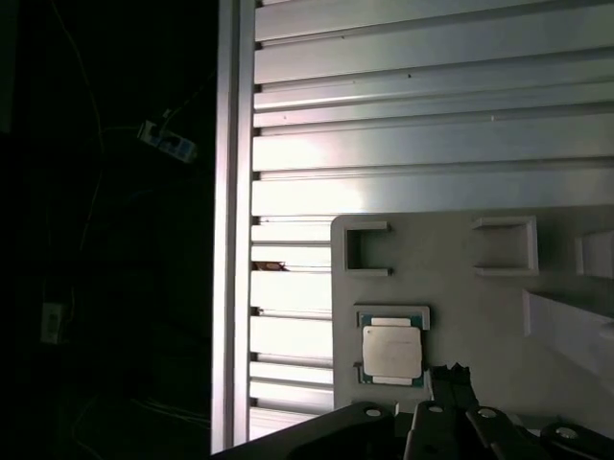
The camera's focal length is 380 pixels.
I want to know how far the ribbed aluminium table at 432,125 is from the camera.
Options: 28.3 cm | 49.7 cm
Answer: 28.3 cm
Could you figure out which of the point at 162,84 and the point at 468,254 is farther away?
Options: the point at 162,84 | the point at 468,254
Answer: the point at 162,84
Judging from the image, how far is the ribbed aluminium table at 432,125 from the cpu at 391,351?
Options: 11.1 cm | 16.9 cm | 7.3 cm
Answer: 16.9 cm
what is distance of the cpu at 391,351 to the camera
Options: 16.0 cm | 27.1 cm | 5.6 cm | 9.5 cm
Answer: 27.1 cm
